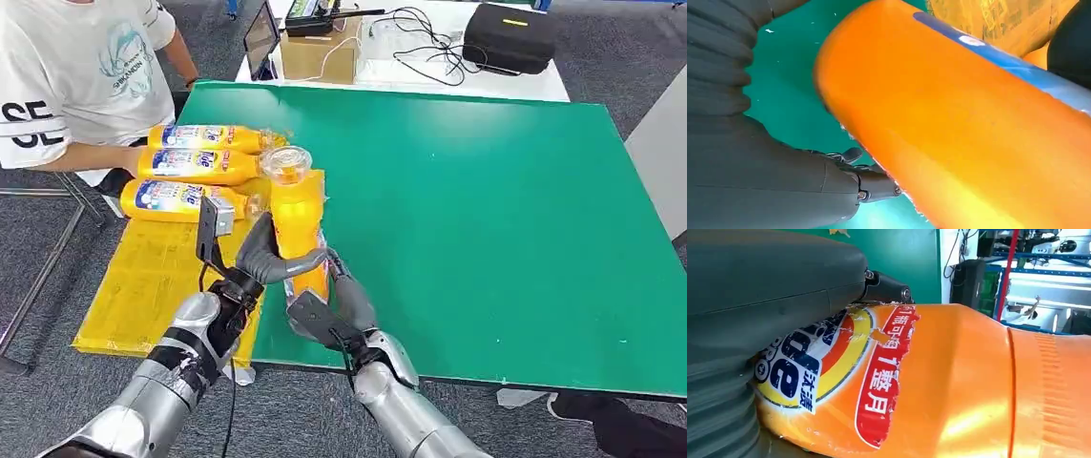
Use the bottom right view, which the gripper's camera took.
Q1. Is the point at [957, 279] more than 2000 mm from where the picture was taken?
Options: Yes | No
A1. No

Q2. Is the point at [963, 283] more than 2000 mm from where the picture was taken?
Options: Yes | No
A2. No

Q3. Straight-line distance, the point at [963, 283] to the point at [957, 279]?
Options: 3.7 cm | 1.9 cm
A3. 3.7 cm

